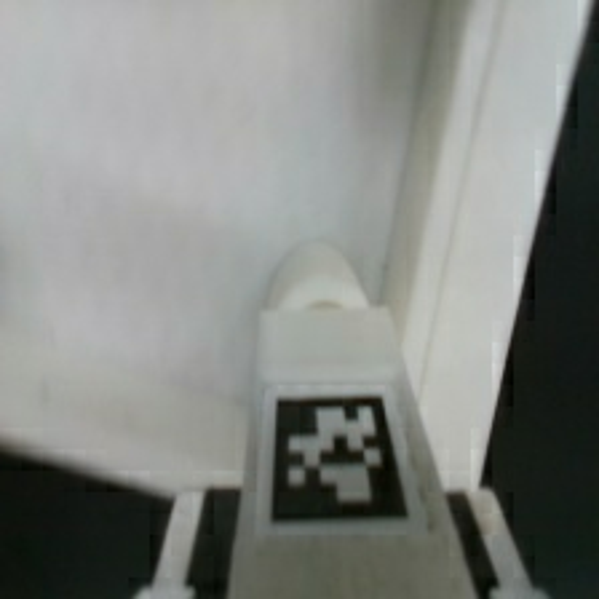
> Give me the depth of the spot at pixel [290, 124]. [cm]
12.9cm.
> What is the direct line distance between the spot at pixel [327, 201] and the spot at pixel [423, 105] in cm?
Close to 3.3cm.
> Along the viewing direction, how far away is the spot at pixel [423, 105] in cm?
Around 12.7cm.
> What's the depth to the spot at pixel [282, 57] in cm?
It's roughly 12.5cm from the lens.
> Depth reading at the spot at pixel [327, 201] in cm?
It's about 13.4cm away.
